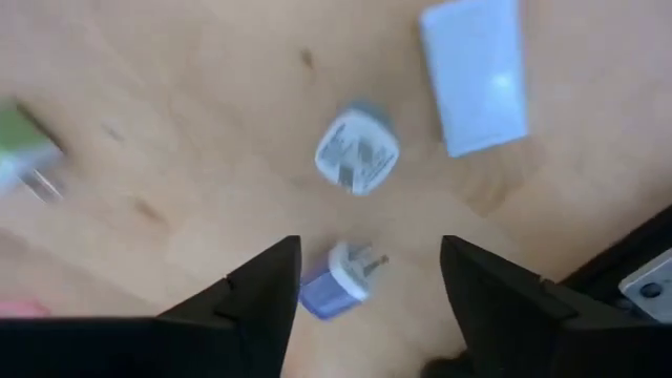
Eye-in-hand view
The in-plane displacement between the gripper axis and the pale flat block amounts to 2 inches right and 2 inches up.
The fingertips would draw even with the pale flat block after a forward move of 2 inches.
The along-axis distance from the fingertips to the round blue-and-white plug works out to 2 inches.
